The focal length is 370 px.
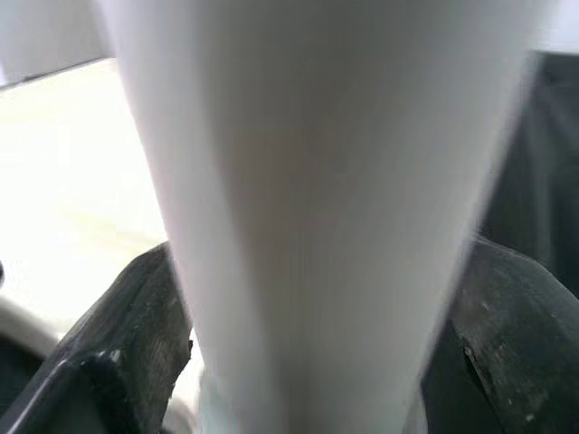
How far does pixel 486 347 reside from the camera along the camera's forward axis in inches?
2.66

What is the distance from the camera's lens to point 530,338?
0.060m

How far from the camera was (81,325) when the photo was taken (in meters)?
0.060

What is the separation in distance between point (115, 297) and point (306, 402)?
0.037 meters

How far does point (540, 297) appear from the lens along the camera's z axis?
6.0 centimetres

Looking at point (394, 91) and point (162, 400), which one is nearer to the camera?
point (394, 91)

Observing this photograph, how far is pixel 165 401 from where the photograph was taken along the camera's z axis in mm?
66

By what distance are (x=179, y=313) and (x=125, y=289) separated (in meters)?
0.011

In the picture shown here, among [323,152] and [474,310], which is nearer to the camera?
[323,152]

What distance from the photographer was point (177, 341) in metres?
0.069

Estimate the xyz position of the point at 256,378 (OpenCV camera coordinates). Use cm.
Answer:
(-0.6, 2.8, 6.2)

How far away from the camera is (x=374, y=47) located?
0.138 ft

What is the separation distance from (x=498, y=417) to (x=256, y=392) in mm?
44

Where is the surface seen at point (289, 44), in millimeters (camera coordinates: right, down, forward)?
(0, -19, 41)

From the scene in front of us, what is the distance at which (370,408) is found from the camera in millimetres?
65

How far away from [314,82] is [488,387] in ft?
0.205

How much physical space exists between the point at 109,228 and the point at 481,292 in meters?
0.167

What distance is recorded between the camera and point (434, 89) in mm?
47

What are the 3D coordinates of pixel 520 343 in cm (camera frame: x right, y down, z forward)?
(3.9, 2.2, 6.2)

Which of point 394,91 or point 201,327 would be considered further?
point 201,327

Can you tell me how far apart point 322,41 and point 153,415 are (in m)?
0.065
